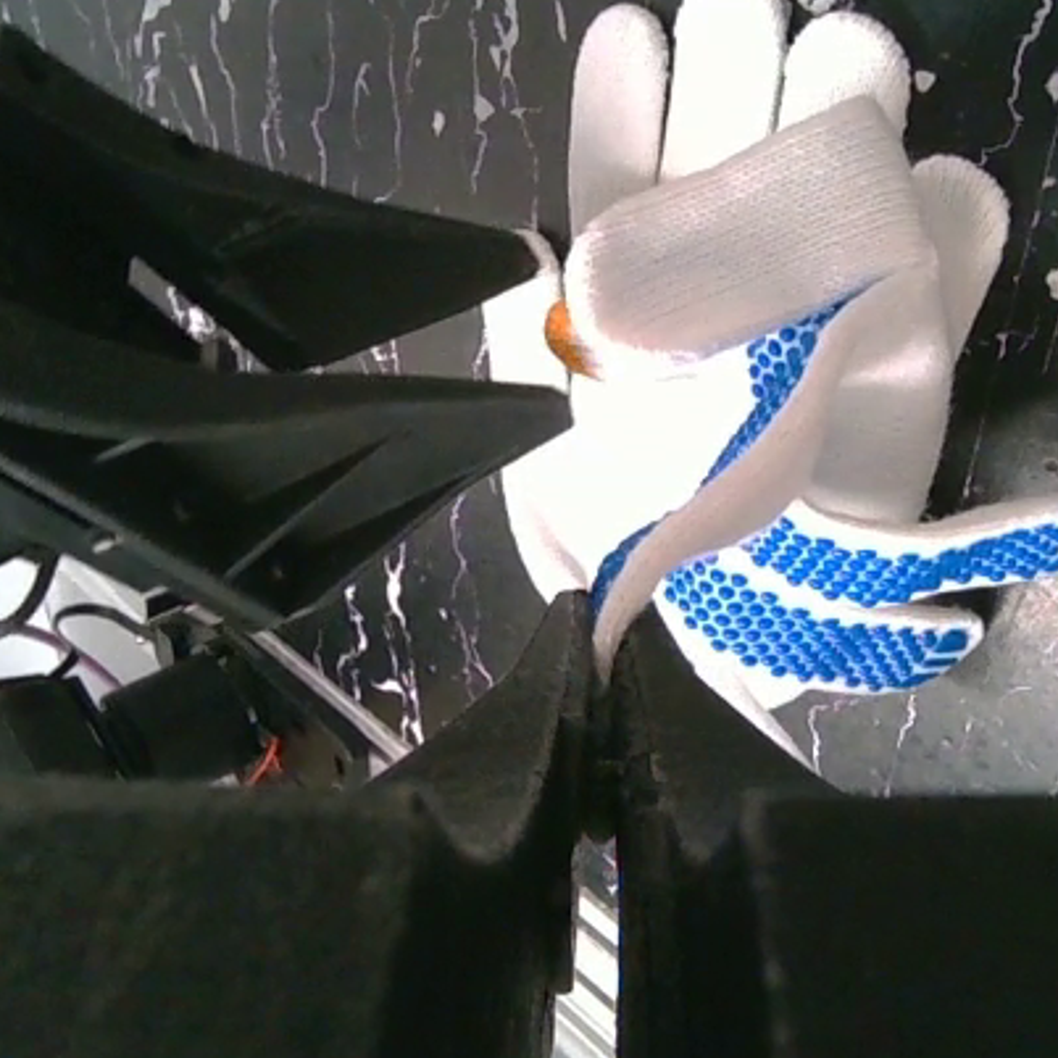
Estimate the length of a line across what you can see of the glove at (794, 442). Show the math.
Actual size ≈ 17.0 cm
Edges: (594, 27), (911, 684)
Apparent size = sqrt((911 - 594)^2 + (684 - 27)^2) = 729 px
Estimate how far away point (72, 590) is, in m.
0.631
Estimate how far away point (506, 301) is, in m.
0.297
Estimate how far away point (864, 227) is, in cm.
17.4
